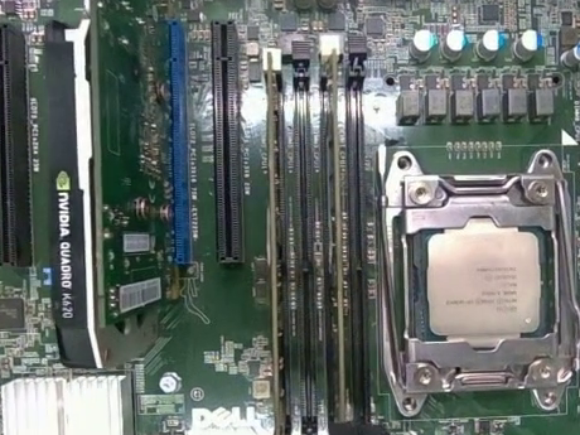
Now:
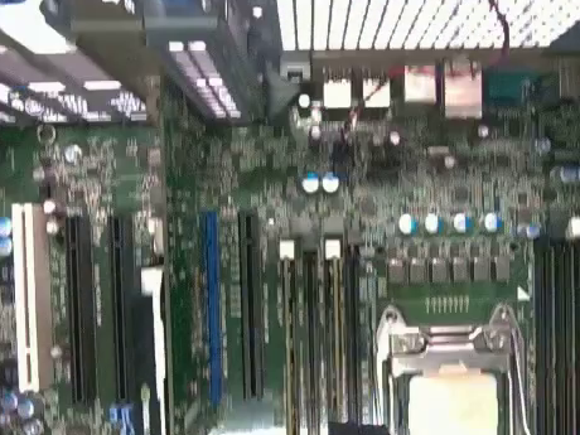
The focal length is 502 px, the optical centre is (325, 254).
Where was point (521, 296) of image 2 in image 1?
[566, 142]
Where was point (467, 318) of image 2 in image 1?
[499, 166]
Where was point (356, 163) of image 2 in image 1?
out of view
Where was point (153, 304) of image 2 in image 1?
[74, 56]
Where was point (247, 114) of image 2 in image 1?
out of view
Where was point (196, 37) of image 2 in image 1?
out of view
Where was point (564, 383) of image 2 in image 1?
out of view
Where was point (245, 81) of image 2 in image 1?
out of view
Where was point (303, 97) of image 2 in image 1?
out of view
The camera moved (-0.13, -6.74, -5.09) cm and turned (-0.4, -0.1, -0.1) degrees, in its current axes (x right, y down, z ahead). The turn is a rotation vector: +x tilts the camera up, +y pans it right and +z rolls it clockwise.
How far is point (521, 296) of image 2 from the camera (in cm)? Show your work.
Match in image 1: (566, 142)
Lens distortion: small
With the camera's turn undone = (566, 142) rotated by (0.4, 0.1, 0.1) degrees = (568, 139)
Parallax in y = 139 − 296 = -157 px
Pixels from centre = 139 − 254 = -115 px
Depth = (focal length × move down − pixels from centre × move ahead) ÷ parallax = (502 × (-6.74) − (-115) × (-5.09)) ÷ (-157) = (-3383.48 − 585.35) ÷ (-157) = -3968.83 ÷ (-157) = 25.3 cm
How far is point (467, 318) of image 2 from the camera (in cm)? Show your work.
Match in image 1: (499, 166)
Lens distortion: small
With the camera's turn undone = (499, 166) rotated by (0.4, 0.1, 0.1) degrees = (500, 163)
Parallax in y = 163 − 318 = -155 px
Pixels from centre = 163 − 254 = -91 px
Depth = (focal length × move down − pixels from centre × move ahead) ÷ parallax = (502 × (-6.74) − (-91) × (-5.09)) ÷ (-155) = (-3383.48 − 463.19) ÷ (-155) = -3846.67 ÷ (-155) = 24.8 cm
